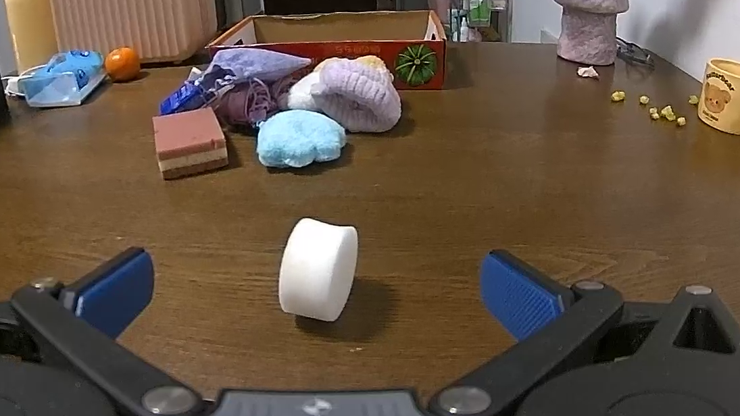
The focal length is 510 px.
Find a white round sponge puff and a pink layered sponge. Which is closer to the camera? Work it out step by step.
White round sponge puff: at (318, 277), depth ≈ 28.0 cm
Pink layered sponge: at (190, 144), depth ≈ 49.2 cm
Depths: 28.0 < 49.2
Answer: white round sponge puff
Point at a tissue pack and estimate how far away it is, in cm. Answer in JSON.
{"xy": [61, 77], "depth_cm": 71.6}
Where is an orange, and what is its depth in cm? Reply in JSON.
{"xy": [124, 63], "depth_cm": 82.0}
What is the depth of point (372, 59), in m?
0.611
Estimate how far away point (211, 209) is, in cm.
43.9
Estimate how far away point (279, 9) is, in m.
5.278
